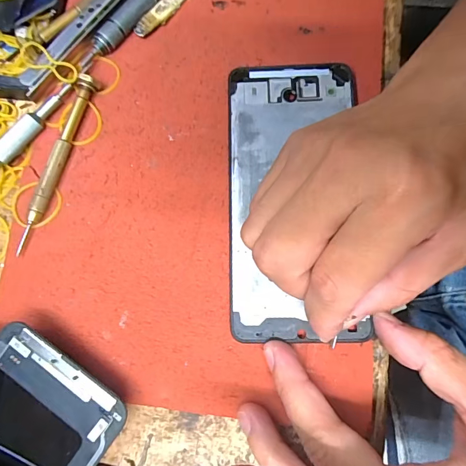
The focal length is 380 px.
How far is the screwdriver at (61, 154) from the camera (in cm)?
21.7
